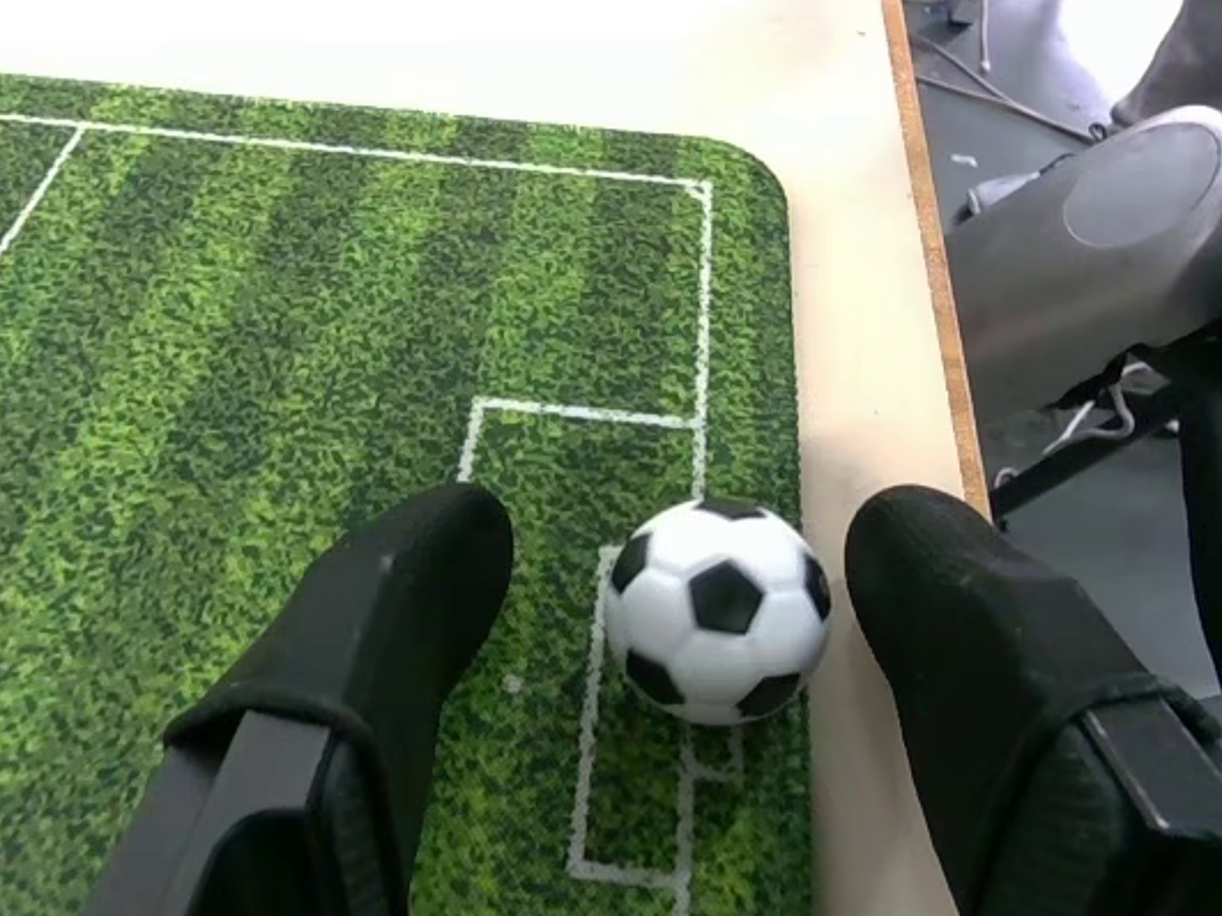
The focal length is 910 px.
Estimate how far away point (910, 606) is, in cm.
9.4
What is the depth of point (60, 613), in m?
0.107
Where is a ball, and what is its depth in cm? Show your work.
Position in the image: (721, 608)
Endpoints: (604, 612), (829, 612)
Apparent size = 829 - 604 = 225 px
Actual size ≈ 2.5 cm
Depth = focal length · actual size / apparent size = 910 · 2.5 / 225 = 10.1 cm
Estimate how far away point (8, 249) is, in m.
0.142
